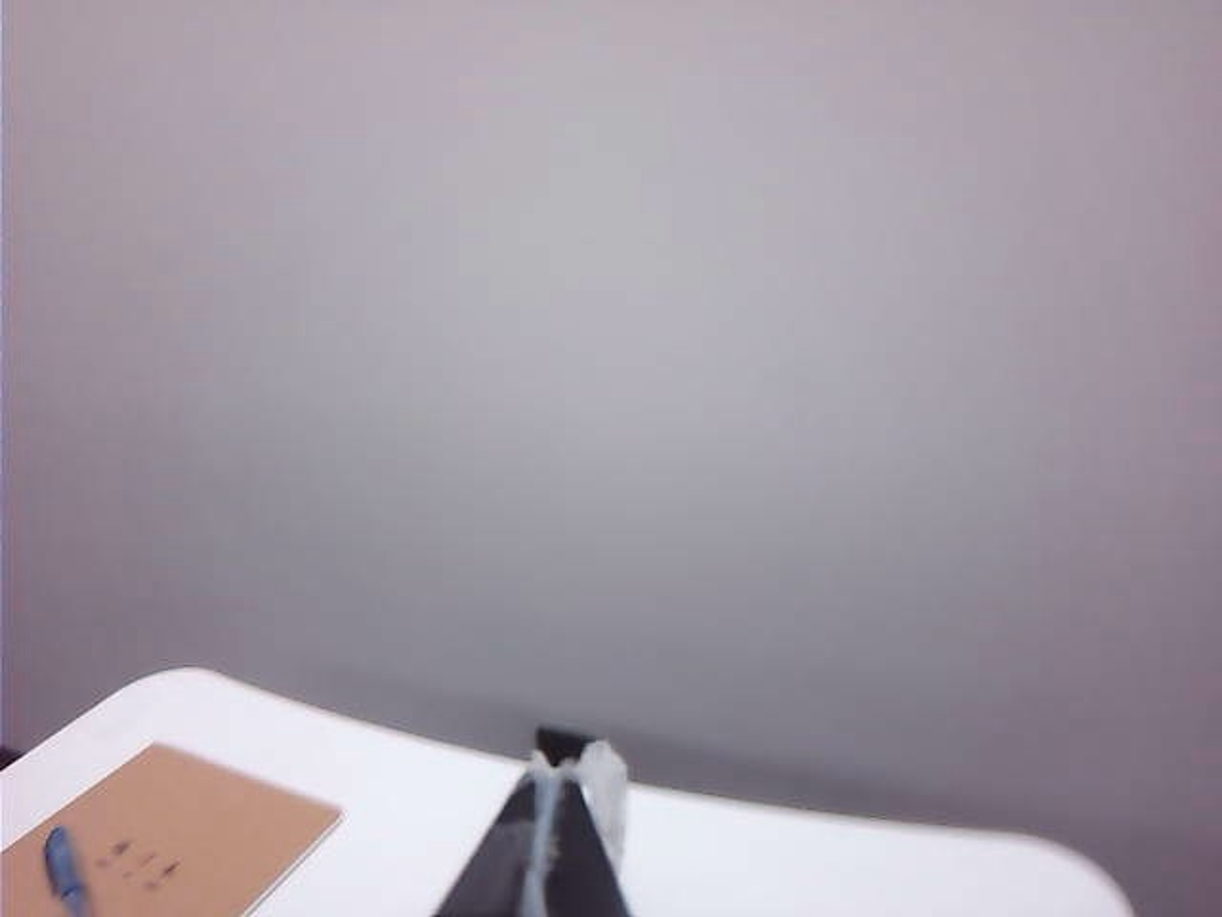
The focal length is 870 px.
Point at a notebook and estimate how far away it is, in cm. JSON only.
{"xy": [174, 841], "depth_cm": 54.9}
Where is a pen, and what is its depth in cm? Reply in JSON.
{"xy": [62, 870], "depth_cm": 51.6}
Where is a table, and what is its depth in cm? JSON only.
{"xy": [802, 862], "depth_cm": 50.8}
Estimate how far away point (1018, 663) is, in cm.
78.8
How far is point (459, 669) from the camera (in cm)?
107.4
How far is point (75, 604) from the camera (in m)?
1.322
